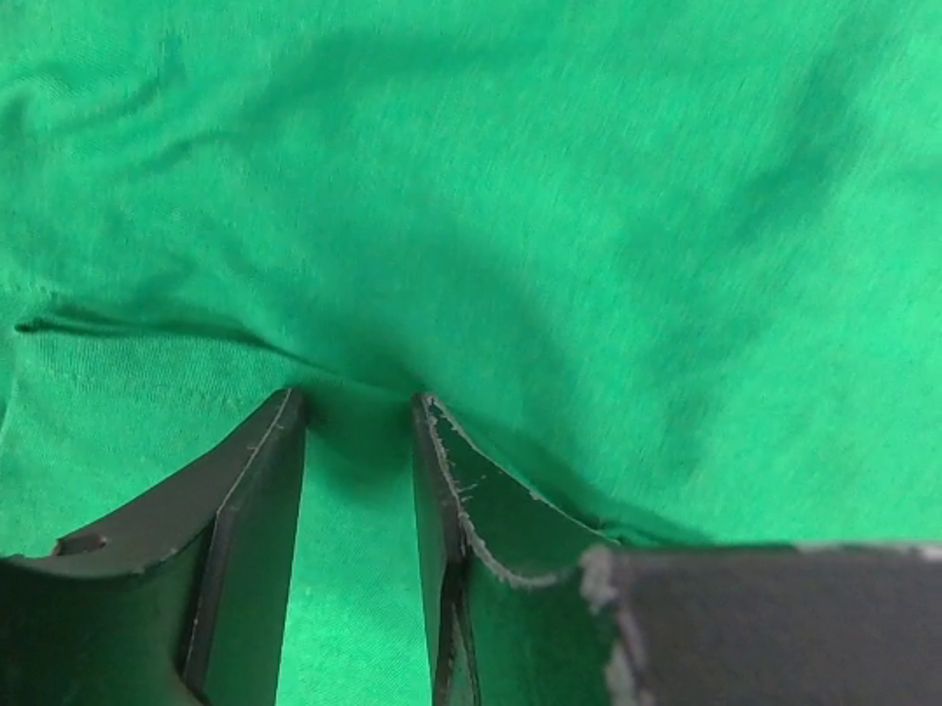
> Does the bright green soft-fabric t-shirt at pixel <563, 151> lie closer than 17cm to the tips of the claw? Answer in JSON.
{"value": true}
